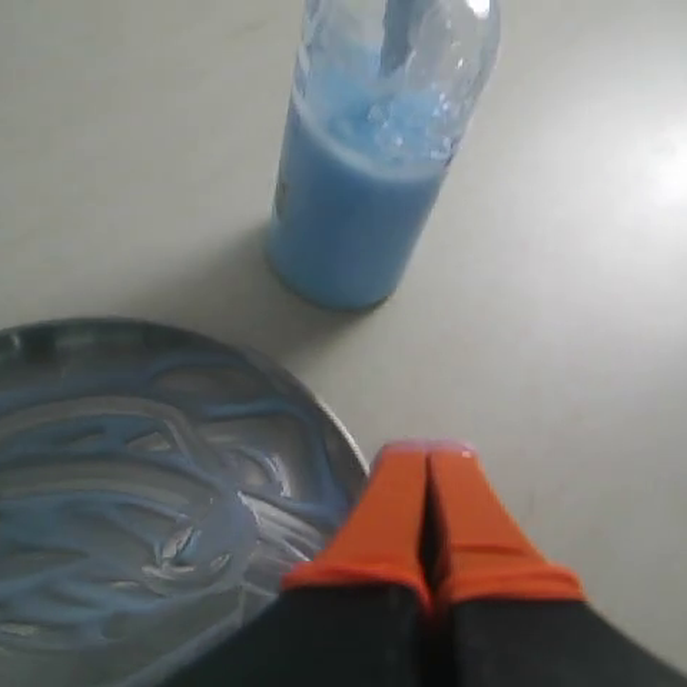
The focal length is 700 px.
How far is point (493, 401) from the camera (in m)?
0.42
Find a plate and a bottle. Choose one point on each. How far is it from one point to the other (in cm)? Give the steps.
Plate: at (128, 488), depth: about 33.4 cm
Bottle: at (369, 159), depth: about 30.8 cm
Gap in the image plane: about 18.9 cm
Depth gap = 33.4 - 30.8 = 2.6 cm
Total distance = sqrt(gap in the image plane^2 + depth gap^2) = sqrt(18.9^2 + 2.6^2) = 19.1 cm
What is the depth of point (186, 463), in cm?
34.7
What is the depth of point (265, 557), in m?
0.33
